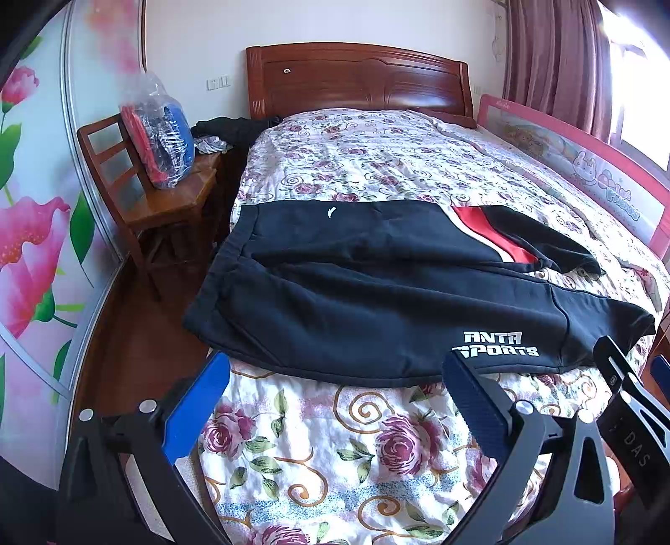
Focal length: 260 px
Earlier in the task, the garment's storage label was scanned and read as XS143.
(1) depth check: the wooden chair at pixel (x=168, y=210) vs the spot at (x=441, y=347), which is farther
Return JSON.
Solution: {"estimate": "wooden chair at pixel (x=168, y=210)"}
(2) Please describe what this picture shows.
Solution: The picture shows a bedroom in which dark sportswear is laid out on a bed with a floral cover, with a chair to one side and black gripper arms in the foreground.
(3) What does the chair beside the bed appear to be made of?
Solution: The chair appears to be made of wood.
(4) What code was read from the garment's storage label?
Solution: The code read from the label was XS143.
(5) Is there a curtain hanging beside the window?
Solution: Yes, there is.
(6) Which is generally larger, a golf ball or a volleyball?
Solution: A volleyball.
